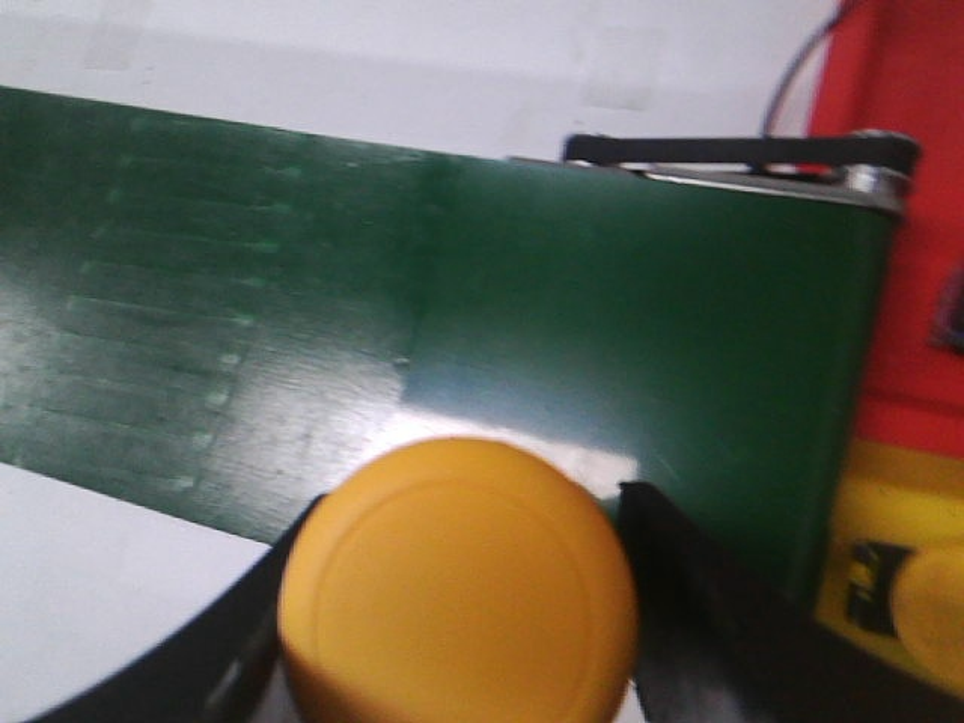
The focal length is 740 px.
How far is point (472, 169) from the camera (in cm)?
26.4
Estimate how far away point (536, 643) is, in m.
0.078
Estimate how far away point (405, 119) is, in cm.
36.0
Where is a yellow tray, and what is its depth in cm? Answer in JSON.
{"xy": [906, 490], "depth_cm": 27.0}
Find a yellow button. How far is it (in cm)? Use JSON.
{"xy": [458, 588], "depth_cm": 8.0}
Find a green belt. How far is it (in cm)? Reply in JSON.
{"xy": [452, 332], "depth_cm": 25.2}
